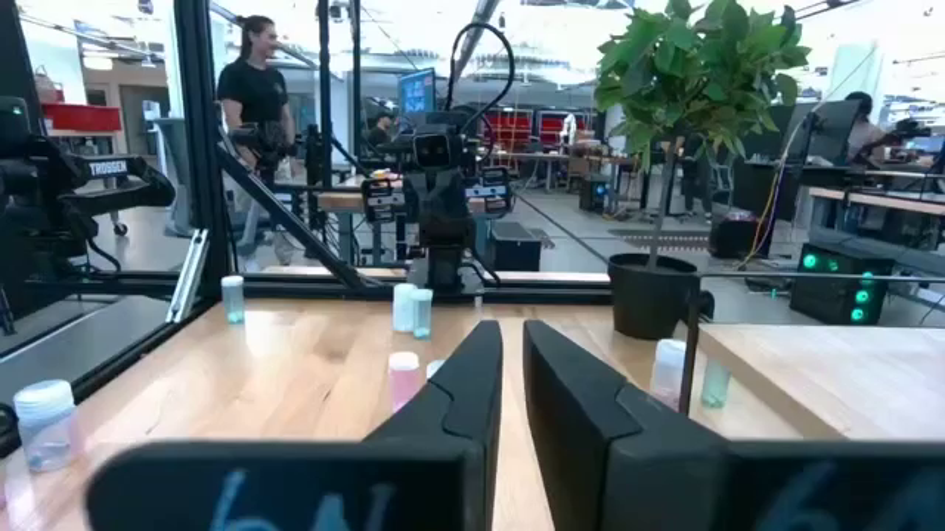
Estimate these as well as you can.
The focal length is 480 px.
Please give the horizontal and the vertical move that line up the jaws with the pink bottle. Use mm. Digits only. Count right and down as positive.
Answer:
(-72, +193)
From the wrist camera, does the white cap seen at (x=45, y=398) show up left or right of the gripper?
Answer:
left
Where does the white cap seen at (x=45, y=398) lie vertically with respect to the gripper's line of approach, according to the wrist camera? Use mm. Digits only. Positive means down.
Answer:
+167
what's the forward distance to the white cap seen at (x=45, y=398) from the fingertips along the tool axis
Use mm. Digits only.
Answer:
199
